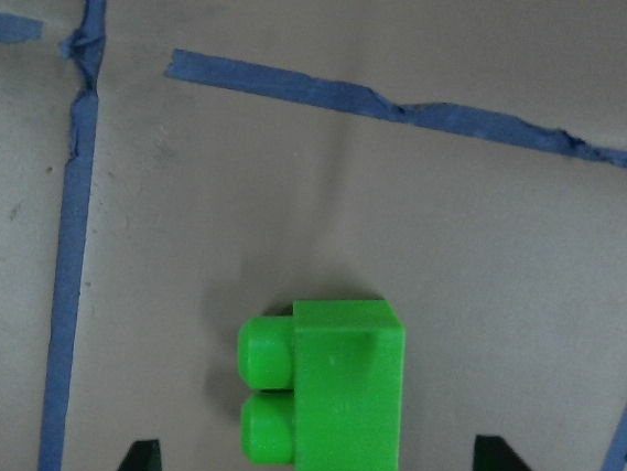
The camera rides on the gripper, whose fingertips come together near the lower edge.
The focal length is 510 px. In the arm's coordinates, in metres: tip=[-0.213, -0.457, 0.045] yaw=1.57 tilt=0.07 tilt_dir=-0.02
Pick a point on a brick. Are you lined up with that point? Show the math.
Brick: at (346, 397)
Where the gripper would land: (310, 418)
Gap right in the picture ≈ 0.013 m
Gap up in the picture ≈ 0.008 m
Picture right, in the arm's axes = (cos(yaw), sin(yaw)) = (cos(1.57), sin(1.57)) = (0.001, 1.000)
Picture up, in the arm's axes = (-sin(yaw), cos(yaw)) = (-1.000, 0.001)
Move = gap right * picture right + gap up * picture up = 0.013 * (0.001, 1.000) + 0.008 * (-1.000, 0.001) = (-0.008, 0.013) m
Goal = tip + move = (-0.213, -0.457) + (-0.008, 0.013) = (-0.221, -0.444) m
Length of the move = sqrt((-0.008)^2 + 0.013^2) = 0.015 m
Lined up (within 0.02 m)? 0.015 < 0.02, so yes
